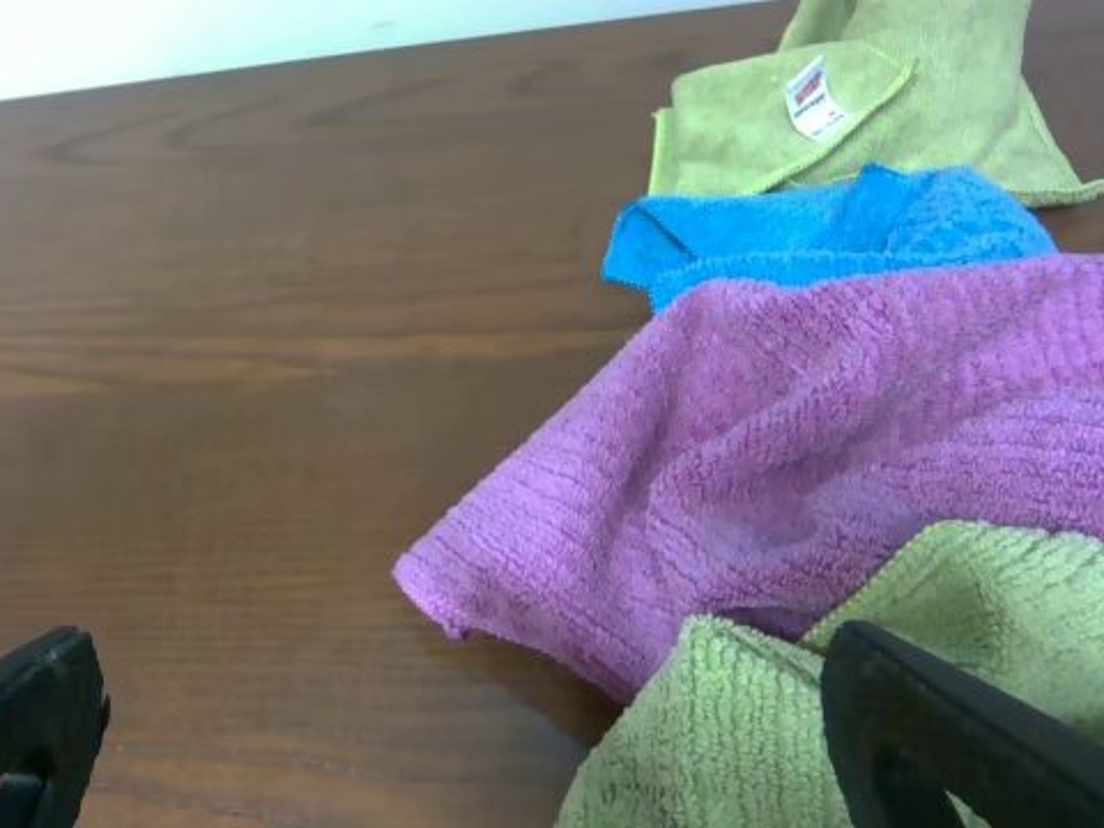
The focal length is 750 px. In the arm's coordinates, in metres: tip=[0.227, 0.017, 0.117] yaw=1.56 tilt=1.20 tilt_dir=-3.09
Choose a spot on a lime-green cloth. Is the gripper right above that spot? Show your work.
Lime-green cloth: pixel (1052, 612)
Spot straight below the gripper: below the picture
Gap right in the picture ≈ 0.122 m
Gap up in the picture ≈ 0.041 m
Picture right, in the arm's axes = (cos(yaw), sin(yaw)) = (cos(1.56), sin(1.56)) = (0.011, 1.000)
Picture up, in the arm's axes = (-sin(yaw), cos(yaw)) = (-1.000, 0.011)
Move = gap right · picture right + gap up · picture up = 0.122 · (0.011, 1.000) + 0.041 · (-1.000, 0.011) = (-0.040, 0.122) m
Target = tip + move = (0.227, 0.017) + (-0.040, 0.122) = (0.187, 0.139) m
Distance to move = √((-0.040)² + 0.122²) = 0.128 m
Lined up (within 0.02 m)? 0.128 ≥ 0.02, so no
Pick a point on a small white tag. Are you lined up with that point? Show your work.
Small white tag: pixel (817, 116)
Spot straight below the gripper: below the picture
Gap right in the picture ≈ 0.154 m
Gap up in the picture ≈ 0.292 m
Picture right, in the arm's axes = (cos(yaw), sin(yaw)) = (cos(1.56), sin(1.56)) = (0.011, 1.000)
Picture up, in the arm's axes = (-sin(yaw), cos(yaw)) = (-1.000, 0.011)
Move = gap right · picture right + gap up · picture up = 0.154 · (0.011, 1.000) + 0.292 · (-1.000, 0.011) = (-0.290, 0.157) m
Target = tip + move = (0.227, 0.017) + (-0.290, 0.157) = (-0.063, 0.174) m
Distance to move = √((-0.290)² + 0.157²) = 0.330 m
Lined up (within 0.02 m)? 0.330 ≥ 0.02, so no
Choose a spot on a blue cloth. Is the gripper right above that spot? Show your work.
Blue cloth: pixel (888, 221)
Spot straight below the gripper: below the picture
Gap right in the picture ≈ 0.164 m
Gap up in the picture ≈ 0.228 m
Picture right, in the arm's axes = (cos(yaw), sin(yaw)) = (cos(1.56), sin(1.56)) = (0.011, 1.000)
Picture up, in the arm's axes = (-sin(yaw), cos(yaw)) = (-1.000, 0.011)
Move = gap right · picture right + gap up · picture up = 0.164 · (0.011, 1.000) + 0.228 · (-1.000, 0.011) = (-0.226, 0.167) m
Target = tip + move = (0.227, 0.017) + (-0.226, 0.167) = (0.001, 0.184) m
Distance to move = √((-0.226)² + 0.167²) = 0.281 m
Lined up (within 0.02 m)? 0.281 ≥ 0.02, so no
